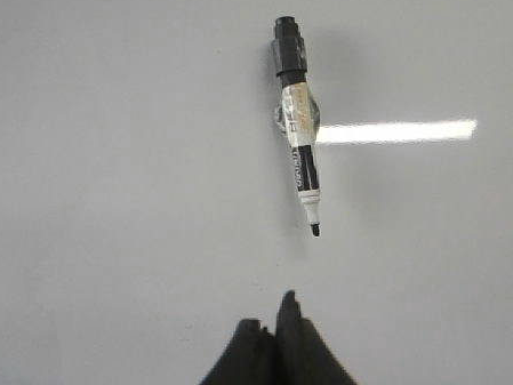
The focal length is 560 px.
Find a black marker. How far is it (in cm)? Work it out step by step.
Location: (301, 113)
Opposite edges: (280, 18), (318, 202)
Size in the image = √((318 - 280)² + (202 - 18)²) = 188 px
Physical size ≈ 11.5 cm
Distance from the camera = focal length × physical size / size in the image = 560 × 11.5 / 188 = 34.3 cm
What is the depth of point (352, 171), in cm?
37.9
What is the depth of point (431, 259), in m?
0.39
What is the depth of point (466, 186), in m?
0.38
